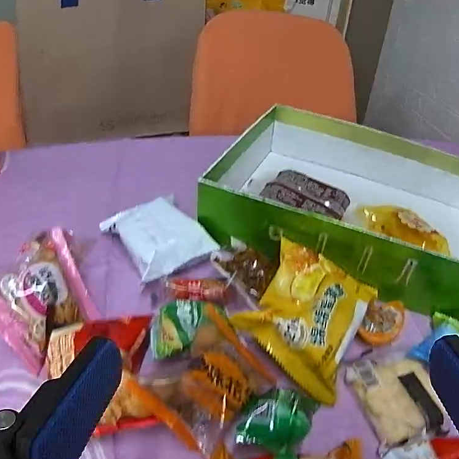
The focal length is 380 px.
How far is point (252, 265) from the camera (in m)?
0.293
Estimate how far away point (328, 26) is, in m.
0.738
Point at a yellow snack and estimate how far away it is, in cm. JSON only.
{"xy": [402, 222], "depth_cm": 33.1}
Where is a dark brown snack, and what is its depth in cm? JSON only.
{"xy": [304, 189], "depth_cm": 37.5}
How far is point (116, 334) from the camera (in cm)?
21.3
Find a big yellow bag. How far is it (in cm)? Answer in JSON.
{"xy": [310, 302], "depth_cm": 25.1}
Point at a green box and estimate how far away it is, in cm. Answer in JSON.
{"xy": [373, 257], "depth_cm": 28.7}
